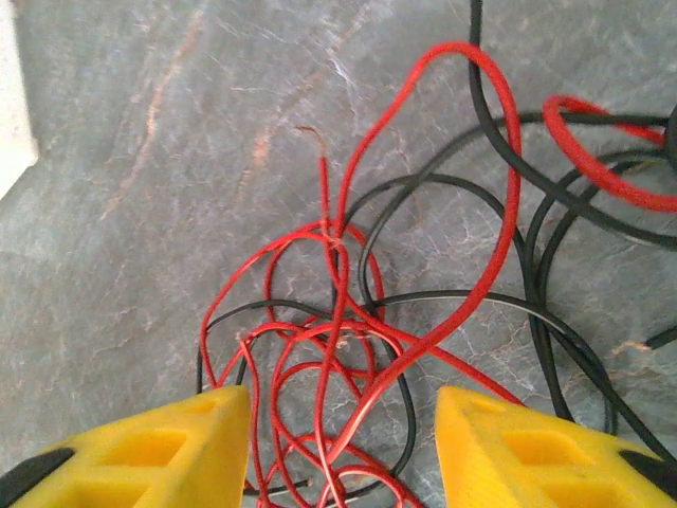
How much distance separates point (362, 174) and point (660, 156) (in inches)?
4.20

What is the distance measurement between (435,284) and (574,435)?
10.0 centimetres

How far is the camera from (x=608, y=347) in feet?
0.434

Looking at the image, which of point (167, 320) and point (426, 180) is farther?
point (167, 320)

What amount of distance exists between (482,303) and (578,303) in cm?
3.2

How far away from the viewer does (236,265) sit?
236 millimetres

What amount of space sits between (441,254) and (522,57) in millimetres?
76

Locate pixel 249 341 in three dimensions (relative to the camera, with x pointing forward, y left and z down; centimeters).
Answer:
(21.5, 4.9, 4.7)

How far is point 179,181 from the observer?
0.266 meters

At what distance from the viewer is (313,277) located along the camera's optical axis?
20.3 cm

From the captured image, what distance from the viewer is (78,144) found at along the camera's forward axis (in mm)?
349

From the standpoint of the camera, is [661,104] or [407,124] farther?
[407,124]

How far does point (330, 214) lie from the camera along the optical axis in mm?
196

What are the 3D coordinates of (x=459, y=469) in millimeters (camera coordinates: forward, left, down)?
(76, -22, 41)

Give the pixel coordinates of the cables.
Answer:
[332,324]

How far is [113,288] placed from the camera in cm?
32.0

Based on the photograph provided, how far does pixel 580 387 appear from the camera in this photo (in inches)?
5.40

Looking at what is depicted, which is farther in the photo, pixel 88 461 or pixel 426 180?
pixel 426 180
